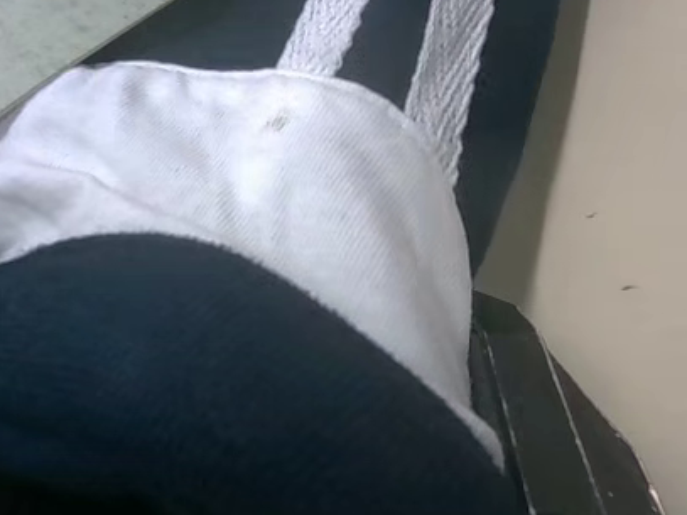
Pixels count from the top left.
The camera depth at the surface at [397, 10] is 95 mm.
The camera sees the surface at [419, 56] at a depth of 92 mm.
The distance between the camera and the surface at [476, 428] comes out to 66 mm.
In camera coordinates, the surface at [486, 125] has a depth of 92 mm.
